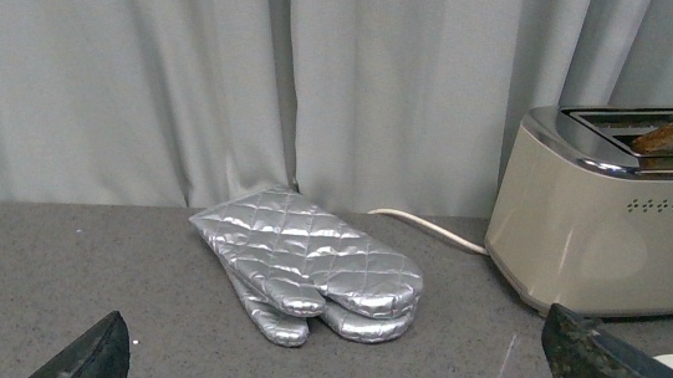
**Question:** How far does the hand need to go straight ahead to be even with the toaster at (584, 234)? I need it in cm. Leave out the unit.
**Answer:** 31.3

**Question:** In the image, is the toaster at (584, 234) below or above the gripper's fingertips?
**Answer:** above

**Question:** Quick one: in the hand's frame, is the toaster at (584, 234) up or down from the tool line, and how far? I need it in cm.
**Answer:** down: 16.2

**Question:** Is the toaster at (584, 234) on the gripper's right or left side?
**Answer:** right

